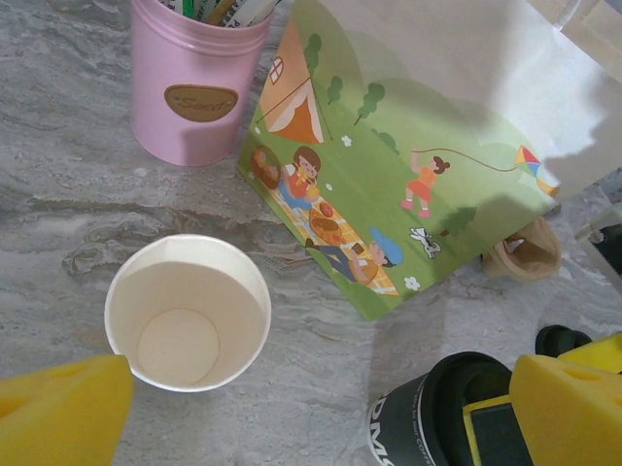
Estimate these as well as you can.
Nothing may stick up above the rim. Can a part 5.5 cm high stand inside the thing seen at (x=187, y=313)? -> Yes.
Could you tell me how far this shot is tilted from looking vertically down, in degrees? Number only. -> 36
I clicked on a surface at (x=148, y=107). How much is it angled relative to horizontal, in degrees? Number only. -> 90
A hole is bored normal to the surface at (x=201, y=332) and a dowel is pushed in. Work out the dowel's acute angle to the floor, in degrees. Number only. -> 87
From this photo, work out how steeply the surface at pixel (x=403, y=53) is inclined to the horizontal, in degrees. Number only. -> 89
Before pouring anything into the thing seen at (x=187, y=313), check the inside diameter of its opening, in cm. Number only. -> 7.9
